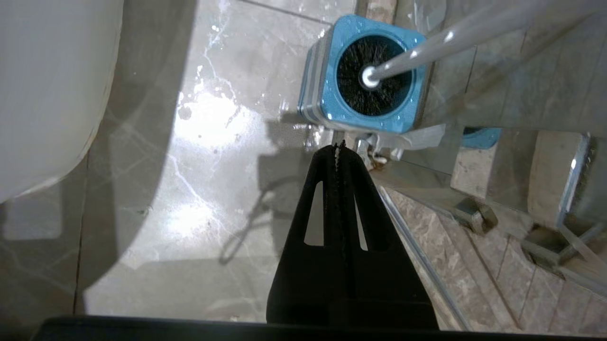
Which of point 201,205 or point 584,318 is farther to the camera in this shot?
point 584,318

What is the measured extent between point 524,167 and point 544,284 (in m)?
0.570

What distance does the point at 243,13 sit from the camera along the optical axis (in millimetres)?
427

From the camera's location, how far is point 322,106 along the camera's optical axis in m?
0.297

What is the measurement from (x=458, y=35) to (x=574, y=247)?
0.439ft

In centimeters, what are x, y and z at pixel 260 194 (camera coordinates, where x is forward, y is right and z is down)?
(47.6, -6.6, 3.7)

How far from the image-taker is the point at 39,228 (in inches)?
16.68

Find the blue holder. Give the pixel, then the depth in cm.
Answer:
[322, 85], 30.0 cm

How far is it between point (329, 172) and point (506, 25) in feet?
0.378

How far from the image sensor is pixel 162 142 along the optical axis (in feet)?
1.429

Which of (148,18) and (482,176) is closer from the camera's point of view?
(482,176)

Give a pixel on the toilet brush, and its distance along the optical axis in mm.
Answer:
(374,76), 297 mm

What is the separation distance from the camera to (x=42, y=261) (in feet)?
1.416

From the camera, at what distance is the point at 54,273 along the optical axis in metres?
0.437

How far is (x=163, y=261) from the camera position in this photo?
465 mm

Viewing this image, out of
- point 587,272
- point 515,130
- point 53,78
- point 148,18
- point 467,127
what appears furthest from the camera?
point 148,18

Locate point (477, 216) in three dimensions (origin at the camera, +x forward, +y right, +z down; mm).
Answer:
(236, 138, 36)

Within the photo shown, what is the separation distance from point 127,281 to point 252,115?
0.316 metres

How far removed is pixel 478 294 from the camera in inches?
21.32
